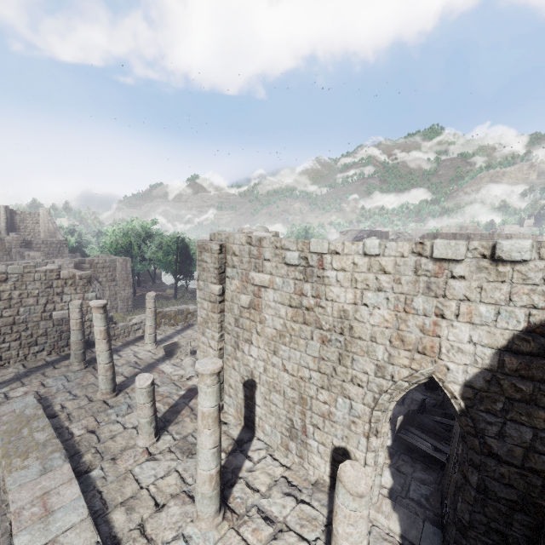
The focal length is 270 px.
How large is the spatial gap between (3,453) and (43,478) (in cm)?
182

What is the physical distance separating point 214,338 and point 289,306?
11.8 feet

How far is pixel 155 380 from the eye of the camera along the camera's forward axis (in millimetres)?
12570

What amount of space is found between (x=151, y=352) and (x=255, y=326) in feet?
31.1

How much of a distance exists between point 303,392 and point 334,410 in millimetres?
1004

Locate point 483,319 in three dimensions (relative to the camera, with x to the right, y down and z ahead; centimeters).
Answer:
(398, 89, 514)

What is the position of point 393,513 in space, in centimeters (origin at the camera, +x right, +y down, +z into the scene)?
(304, 602, 682)

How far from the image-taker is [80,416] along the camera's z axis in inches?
388

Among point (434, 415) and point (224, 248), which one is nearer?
point (224, 248)

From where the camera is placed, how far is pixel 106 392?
1090cm

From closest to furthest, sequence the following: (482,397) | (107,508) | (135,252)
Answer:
1. (482,397)
2. (107,508)
3. (135,252)

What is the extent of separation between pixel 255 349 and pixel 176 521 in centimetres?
461

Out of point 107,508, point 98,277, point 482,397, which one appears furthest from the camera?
point 98,277

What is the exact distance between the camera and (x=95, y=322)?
1047 cm

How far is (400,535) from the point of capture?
6.39 metres

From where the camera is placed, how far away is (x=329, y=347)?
291 inches

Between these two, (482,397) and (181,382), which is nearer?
(482,397)

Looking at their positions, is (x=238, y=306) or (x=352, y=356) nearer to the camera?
(x=352, y=356)

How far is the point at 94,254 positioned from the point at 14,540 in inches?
1785

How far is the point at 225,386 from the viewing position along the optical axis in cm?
1052

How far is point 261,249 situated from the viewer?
340 inches

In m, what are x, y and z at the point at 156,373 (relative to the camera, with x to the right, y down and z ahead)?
(-5.63, 4.88, 13.19)

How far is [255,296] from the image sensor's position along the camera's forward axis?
29.5 feet
